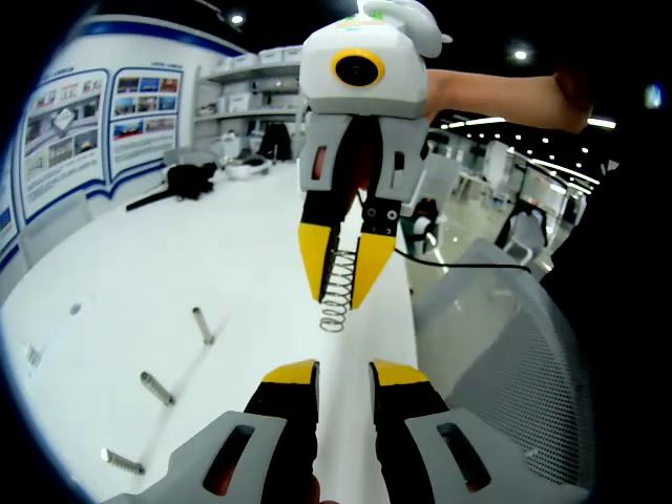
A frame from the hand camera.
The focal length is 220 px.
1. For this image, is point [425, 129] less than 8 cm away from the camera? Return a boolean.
false
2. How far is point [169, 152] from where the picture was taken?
160.3 cm
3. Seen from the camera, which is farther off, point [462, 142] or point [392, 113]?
point [462, 142]
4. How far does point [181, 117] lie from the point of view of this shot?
165.4 cm
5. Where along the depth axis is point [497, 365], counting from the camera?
17.9 cm
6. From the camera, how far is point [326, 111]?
12.3 cm
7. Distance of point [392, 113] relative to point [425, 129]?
2.4 cm
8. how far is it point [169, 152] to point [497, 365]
267.6 cm
